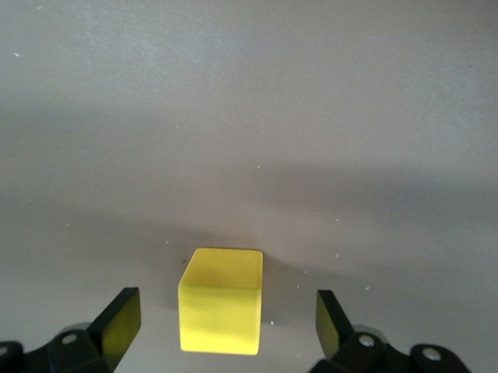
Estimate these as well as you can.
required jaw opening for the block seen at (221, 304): 4.9 centimeters
